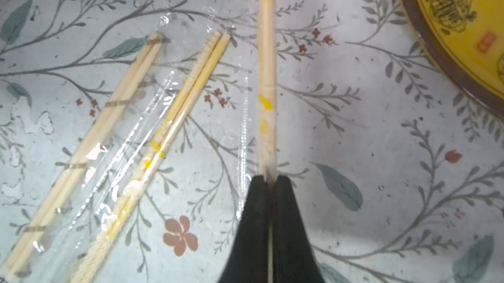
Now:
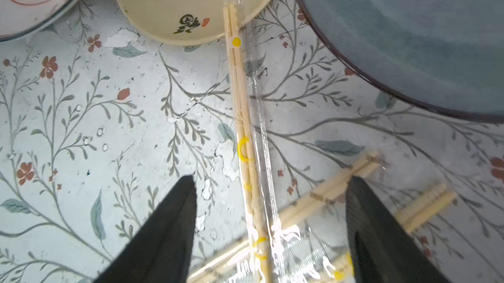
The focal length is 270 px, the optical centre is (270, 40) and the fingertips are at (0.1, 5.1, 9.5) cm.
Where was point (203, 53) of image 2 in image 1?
out of view
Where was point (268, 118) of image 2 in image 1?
[53, 55]
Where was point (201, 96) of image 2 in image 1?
out of view
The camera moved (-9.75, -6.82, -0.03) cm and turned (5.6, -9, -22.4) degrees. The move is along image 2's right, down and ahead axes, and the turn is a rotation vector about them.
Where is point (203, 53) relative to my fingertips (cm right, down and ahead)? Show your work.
In image 1: out of view, so can't triangulate
Estimated depth ≈ 20.1 cm
Right of the camera = (x - centre x) × depth / focal length = (203 - 270) × 20.1 / 270 = -5.0 cm
Down from the camera = (y - centre y) × depth / focal length = (53 - 40) × 20.1 / 270 = 1.0 cm
From the fingertips = (right, down, depth) - fingertips = (-5.0, 1.0, 20.1) - (0.1, 5.1, 9.5) = (-5.1, -4.1, 10.6) cm
Between the fingers? no
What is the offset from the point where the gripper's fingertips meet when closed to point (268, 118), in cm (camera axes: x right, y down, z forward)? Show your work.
In image 1: (53, 55)
Lens distortion: small
Corrected for the turn = (53, 55) rotated by (-5.6, 9, 22.4) degrees = (120, 10)
Disparity in x = 120 - 268 = -148 px
Pixels from centre = 120 - 270 = -150 px
Depth = (focal length × move right - pixels from centre × move ahead) / disparity = (270 × (-9.75) - (-150) × (-0.03)) / (-148) = (-2632.5 - 4.5) / (-148) = -2637 / (-148) = 17.8 cm
Right of the camera ≈ -0.2 cm
Down from the camera ≈ 4.8 cm
From the fingertips = (right, down, depth) - fingertips = (-0.2, 4.8, 17.8) - (0.1, 5.1, 9.5) = (-0.3, -0.3, 8.3) cm
Between the fingers? no
